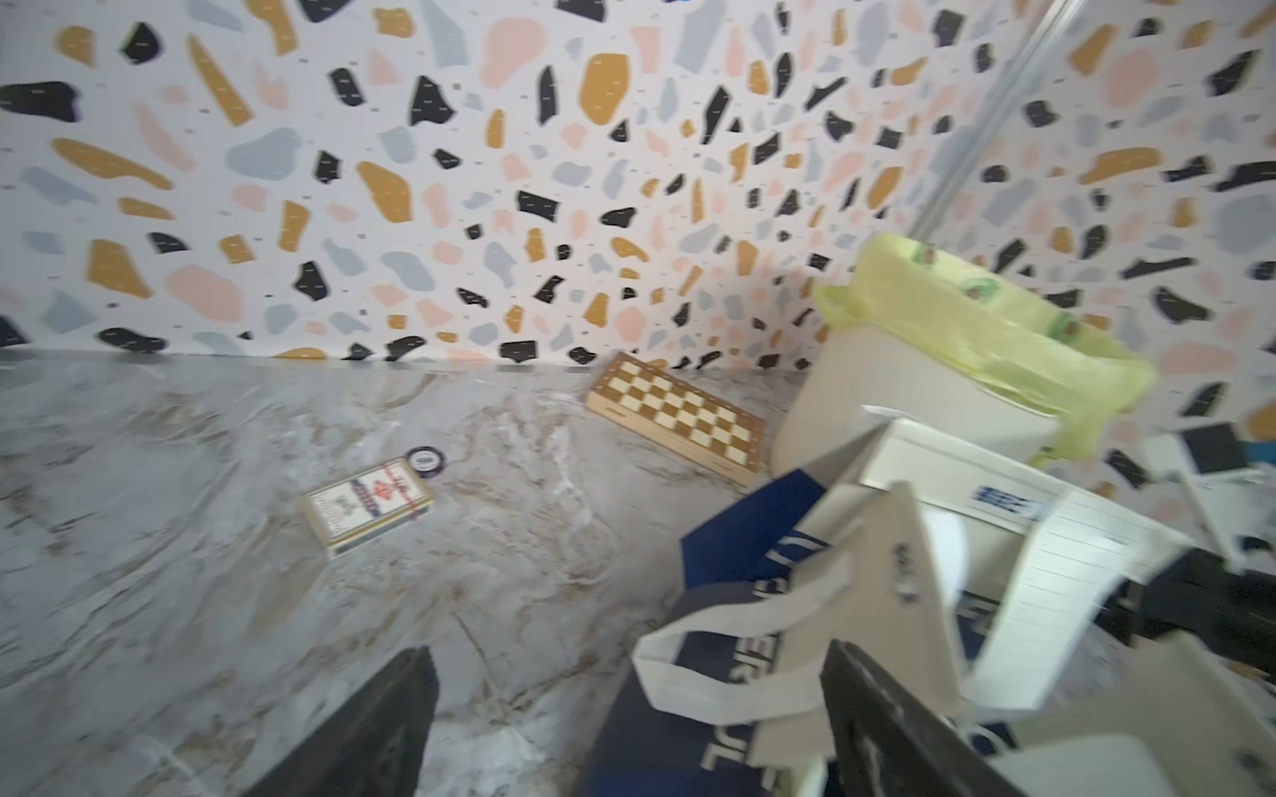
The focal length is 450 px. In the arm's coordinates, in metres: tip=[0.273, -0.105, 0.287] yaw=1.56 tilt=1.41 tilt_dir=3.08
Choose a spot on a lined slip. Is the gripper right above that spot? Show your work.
Lined slip: at (1064, 572)
Where the gripper would land: below the picture
Offset right in the picture ≈ 0.263 m
Offset up in the picture ≈ 0.102 m
Picture right, in the arm's axes = (cos(yaw), sin(yaw)) = (cos(1.56), sin(1.56)) = (0.011, 1.000)
Picture up, in the arm's axes = (-sin(yaw), cos(yaw)) = (-1.000, 0.011)
Move = offset right × picture right + offset up × picture up = 0.263 × (0.011, 1.000) + 0.102 × (-1.000, 0.011) = (-0.099, 0.264) m
New position = tip + move = (0.273, -0.105) + (-0.099, 0.264) = (0.174, 0.159) m
Distance to move = √((-0.099)² + 0.264²) = 0.282 m
Lined up (within 0.02 m)? 0.282 ≥ 0.02, so no
